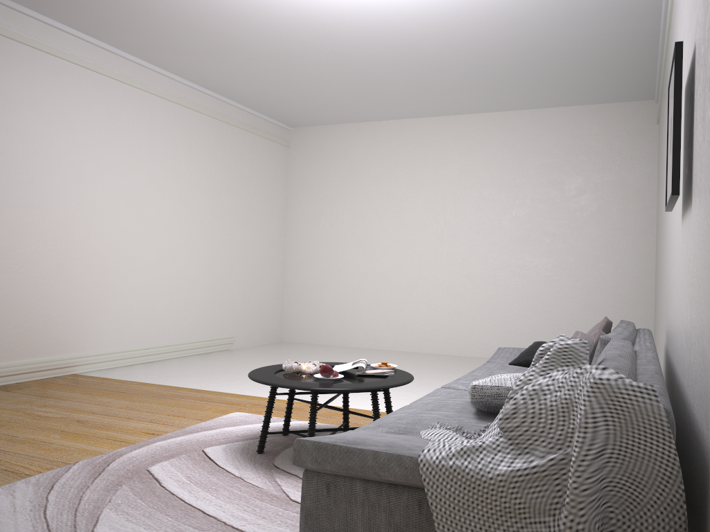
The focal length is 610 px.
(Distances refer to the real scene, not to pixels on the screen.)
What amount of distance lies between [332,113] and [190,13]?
328cm

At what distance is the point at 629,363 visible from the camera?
2.15m

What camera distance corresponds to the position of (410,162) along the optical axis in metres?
8.47

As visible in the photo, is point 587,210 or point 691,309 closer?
point 691,309

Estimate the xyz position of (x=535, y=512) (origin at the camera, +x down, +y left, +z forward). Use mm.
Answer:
(641, -407, 1602)

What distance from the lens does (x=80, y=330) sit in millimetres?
5856

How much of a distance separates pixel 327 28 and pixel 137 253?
307cm

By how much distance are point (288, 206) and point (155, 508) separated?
6931 mm

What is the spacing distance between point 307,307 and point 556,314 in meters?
3.55

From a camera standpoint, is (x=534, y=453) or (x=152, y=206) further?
(x=152, y=206)

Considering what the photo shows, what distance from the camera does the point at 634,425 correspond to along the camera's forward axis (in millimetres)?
1554

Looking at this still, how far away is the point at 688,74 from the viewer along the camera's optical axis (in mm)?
2561

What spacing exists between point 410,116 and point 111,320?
4.59 m

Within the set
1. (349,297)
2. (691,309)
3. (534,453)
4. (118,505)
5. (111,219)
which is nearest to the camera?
(534,453)

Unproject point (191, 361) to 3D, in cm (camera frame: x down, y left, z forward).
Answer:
(107, 212, 691)

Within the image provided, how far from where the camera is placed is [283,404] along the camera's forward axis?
4736mm

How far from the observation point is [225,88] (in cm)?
734

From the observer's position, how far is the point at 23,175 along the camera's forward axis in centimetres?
529

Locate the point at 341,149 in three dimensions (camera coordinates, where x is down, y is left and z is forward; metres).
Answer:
(-1.69, 0.55, 8.89)

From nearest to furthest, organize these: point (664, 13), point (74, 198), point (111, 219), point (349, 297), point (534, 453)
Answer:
point (534, 453)
point (664, 13)
point (74, 198)
point (111, 219)
point (349, 297)

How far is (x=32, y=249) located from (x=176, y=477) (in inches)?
134

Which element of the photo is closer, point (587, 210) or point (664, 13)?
point (664, 13)

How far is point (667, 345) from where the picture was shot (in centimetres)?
387
